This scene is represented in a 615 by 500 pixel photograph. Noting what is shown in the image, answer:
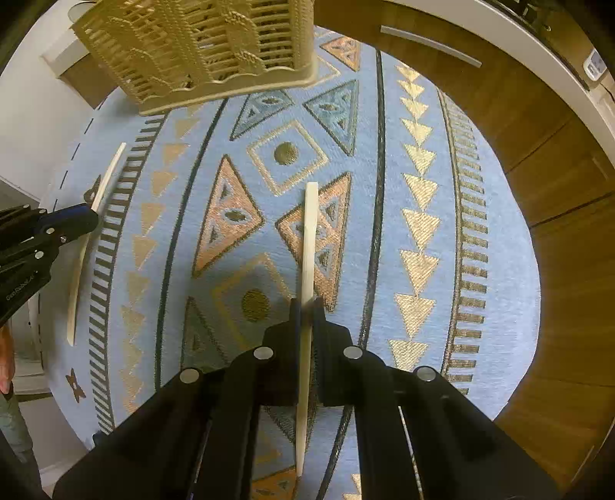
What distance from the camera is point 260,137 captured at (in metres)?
0.163

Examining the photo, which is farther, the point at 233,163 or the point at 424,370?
the point at 233,163

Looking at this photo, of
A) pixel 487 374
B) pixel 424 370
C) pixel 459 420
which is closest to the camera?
pixel 459 420

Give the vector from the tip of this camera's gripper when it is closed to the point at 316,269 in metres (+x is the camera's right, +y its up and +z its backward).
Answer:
(0.005, 0.025, -0.013)

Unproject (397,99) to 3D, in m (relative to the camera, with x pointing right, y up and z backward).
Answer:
(0.080, 0.133, -0.166)

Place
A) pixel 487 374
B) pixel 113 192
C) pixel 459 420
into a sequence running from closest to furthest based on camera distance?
pixel 459 420 < pixel 487 374 < pixel 113 192

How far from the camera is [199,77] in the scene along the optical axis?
5.82 inches

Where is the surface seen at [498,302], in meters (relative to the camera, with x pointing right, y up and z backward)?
(0.147, -0.040, -0.133)

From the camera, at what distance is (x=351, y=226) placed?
0.147 meters

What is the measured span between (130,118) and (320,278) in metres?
0.271

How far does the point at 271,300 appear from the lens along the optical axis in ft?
0.462

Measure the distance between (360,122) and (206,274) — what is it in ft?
0.520

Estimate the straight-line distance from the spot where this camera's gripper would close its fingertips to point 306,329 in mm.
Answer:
10

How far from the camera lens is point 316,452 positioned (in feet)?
0.388

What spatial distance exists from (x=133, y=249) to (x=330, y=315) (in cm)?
15.8

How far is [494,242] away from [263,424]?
0.214 m

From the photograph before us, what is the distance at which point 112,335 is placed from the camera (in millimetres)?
140

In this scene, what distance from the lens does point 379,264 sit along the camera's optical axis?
0.465ft

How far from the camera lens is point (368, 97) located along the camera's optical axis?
0.167 m

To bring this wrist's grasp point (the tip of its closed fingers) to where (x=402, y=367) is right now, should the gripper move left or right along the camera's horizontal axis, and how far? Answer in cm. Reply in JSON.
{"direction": "right", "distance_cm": 6.0}

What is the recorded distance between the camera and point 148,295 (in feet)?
0.475

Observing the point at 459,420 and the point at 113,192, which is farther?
the point at 113,192

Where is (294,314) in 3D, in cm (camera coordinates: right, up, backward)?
(-0.5, -2.8, -10.3)

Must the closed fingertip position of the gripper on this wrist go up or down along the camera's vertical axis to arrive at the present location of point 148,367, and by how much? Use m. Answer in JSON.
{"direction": "down", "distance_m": 0.053}

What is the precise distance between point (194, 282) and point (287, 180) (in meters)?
0.093

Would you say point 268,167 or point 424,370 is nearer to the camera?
point 424,370

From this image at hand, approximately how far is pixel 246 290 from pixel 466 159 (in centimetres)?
19.9
